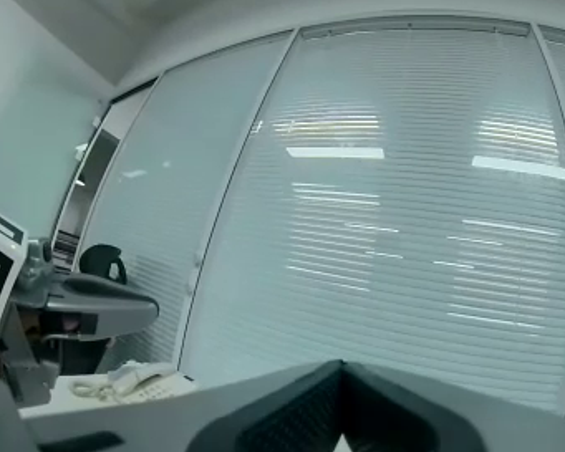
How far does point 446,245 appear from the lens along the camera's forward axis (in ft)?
1.683

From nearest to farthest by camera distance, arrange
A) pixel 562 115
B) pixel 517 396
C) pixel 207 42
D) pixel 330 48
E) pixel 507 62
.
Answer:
pixel 517 396
pixel 562 115
pixel 507 62
pixel 330 48
pixel 207 42

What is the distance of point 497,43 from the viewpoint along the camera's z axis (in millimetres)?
629

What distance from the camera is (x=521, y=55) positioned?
566 millimetres

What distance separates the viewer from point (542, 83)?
49.5 cm

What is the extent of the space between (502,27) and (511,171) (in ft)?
2.638

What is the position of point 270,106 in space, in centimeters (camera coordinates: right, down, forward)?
(-6.3, -48.6, 100.7)

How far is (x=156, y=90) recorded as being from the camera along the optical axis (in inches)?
66.04

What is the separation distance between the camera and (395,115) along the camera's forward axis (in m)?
0.719

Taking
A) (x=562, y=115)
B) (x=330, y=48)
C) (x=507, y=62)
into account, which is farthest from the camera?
(x=330, y=48)

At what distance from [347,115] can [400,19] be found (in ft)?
2.183

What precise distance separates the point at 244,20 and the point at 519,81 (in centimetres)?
169.6

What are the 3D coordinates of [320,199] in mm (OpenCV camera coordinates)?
(109, -79, 733)

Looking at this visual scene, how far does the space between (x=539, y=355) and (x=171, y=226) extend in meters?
1.259

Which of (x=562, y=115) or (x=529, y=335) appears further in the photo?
(x=562, y=115)

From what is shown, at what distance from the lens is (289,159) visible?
2.788 ft

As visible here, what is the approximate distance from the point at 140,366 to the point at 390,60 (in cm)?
134.1

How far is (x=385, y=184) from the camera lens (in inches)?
25.60

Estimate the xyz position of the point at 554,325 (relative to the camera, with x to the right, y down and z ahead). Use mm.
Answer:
(587, 223, 317)

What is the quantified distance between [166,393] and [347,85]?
1150mm

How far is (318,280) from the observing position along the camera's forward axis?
64.9cm

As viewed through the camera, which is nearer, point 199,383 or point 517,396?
point 517,396

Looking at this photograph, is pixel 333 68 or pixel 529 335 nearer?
pixel 529 335
